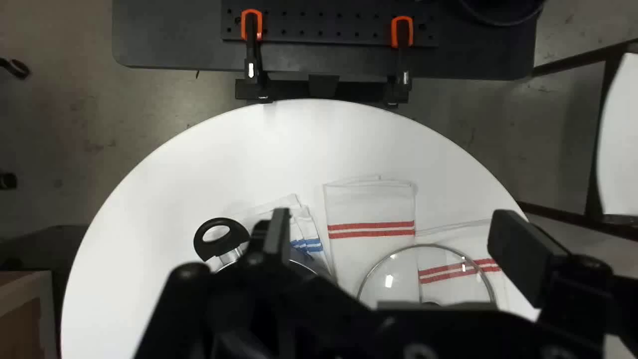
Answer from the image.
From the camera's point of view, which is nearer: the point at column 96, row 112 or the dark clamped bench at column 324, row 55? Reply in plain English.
Of the two, the point at column 96, row 112 and the dark clamped bench at column 324, row 55, the one nearest the camera is the dark clamped bench at column 324, row 55.
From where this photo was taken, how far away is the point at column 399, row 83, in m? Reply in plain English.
In this image, the depth of the point at column 399, row 83 is roughly 0.601 m.
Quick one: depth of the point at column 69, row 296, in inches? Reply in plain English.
The point at column 69, row 296 sits 26.6 in from the camera.
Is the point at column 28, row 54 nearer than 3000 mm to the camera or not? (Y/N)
Y
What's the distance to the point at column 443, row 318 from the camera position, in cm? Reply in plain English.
The distance between the lens and the point at column 443, row 318 is 9.4 cm.
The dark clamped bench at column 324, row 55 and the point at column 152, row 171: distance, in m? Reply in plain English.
The Euclidean distance from the dark clamped bench at column 324, row 55 to the point at column 152, row 171 measures 0.366 m.
